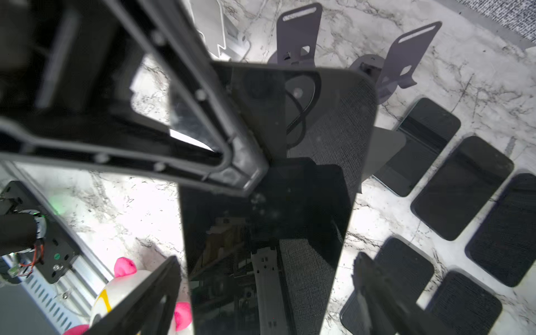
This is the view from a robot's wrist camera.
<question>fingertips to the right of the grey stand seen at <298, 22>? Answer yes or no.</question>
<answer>No</answer>
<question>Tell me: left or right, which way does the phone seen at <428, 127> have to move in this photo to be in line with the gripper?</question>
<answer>Left</answer>
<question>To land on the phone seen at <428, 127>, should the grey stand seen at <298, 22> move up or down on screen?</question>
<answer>Down</answer>
